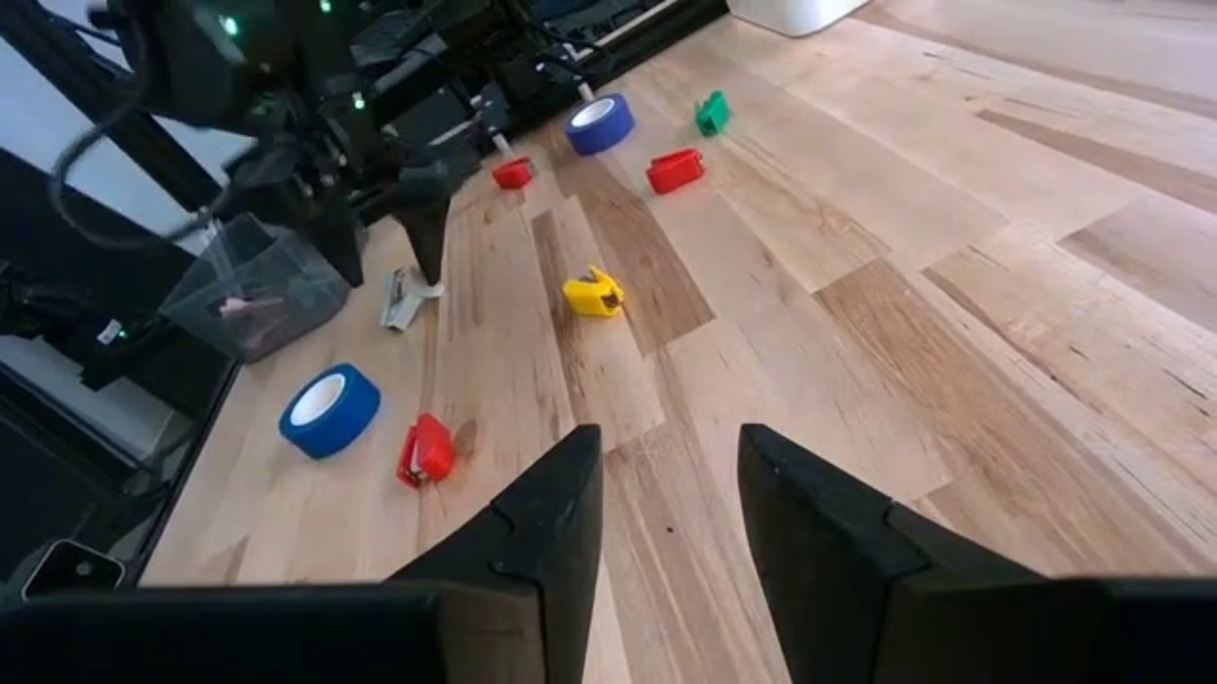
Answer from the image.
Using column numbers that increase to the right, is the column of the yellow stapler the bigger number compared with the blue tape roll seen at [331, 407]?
yes
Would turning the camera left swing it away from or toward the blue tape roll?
toward
